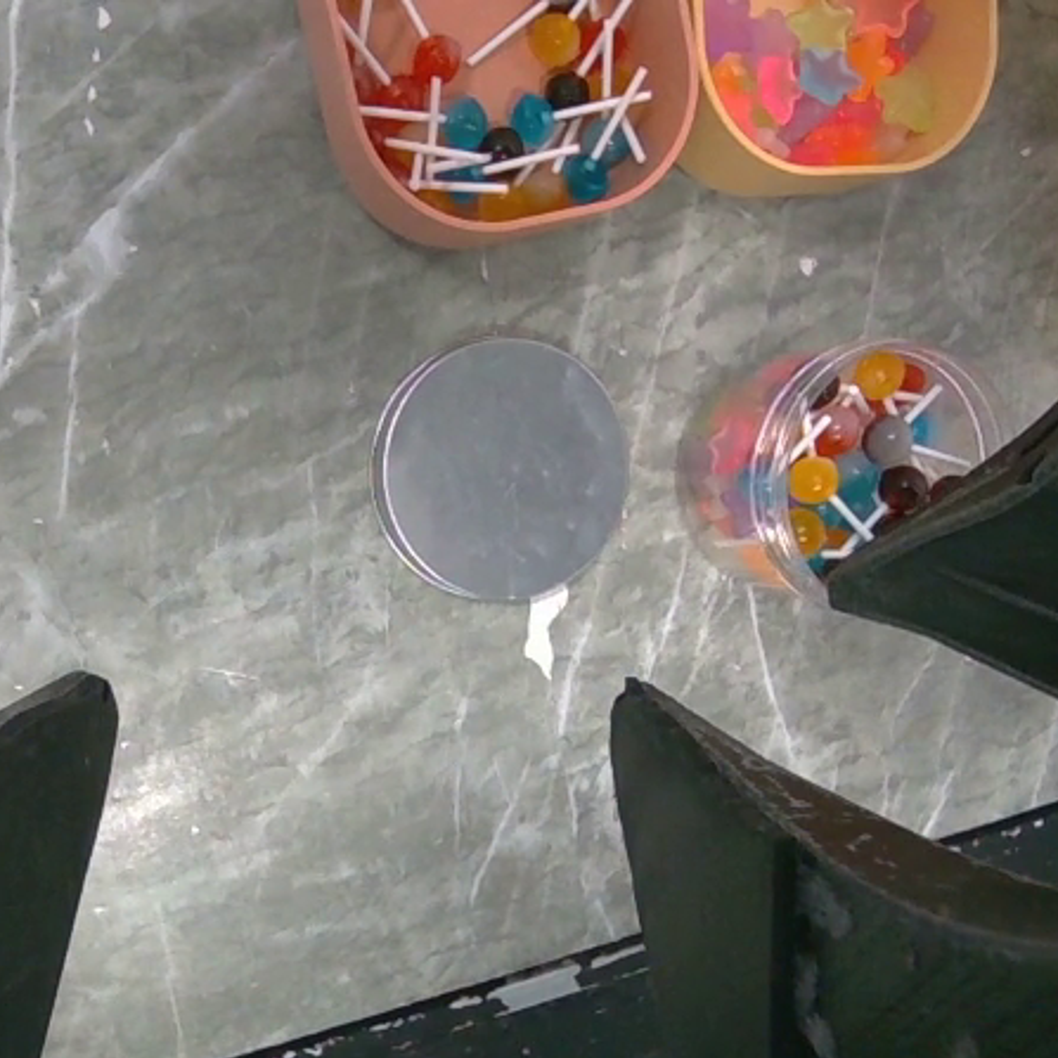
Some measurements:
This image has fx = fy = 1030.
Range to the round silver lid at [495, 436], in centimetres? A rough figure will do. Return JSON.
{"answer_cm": 32}
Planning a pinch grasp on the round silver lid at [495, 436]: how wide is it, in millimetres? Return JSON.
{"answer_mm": 83}
